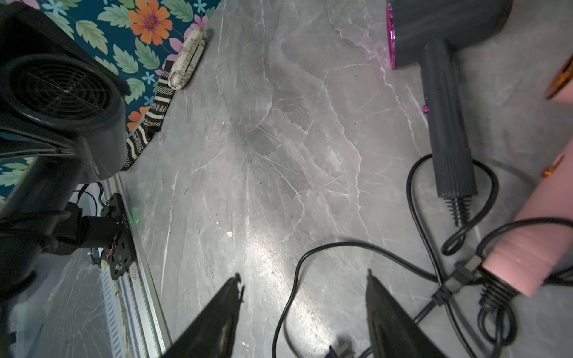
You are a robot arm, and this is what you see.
horizontal and vertical fingertip correction for the hair dryer located at (432,27) (mm): right: 142, up: 122
horizontal and vertical fingertip correction for the handle located at (450,151) (mm): right: 156, up: 16
the handle located at (450,151) axial distance ahead of gripper (mm): 132
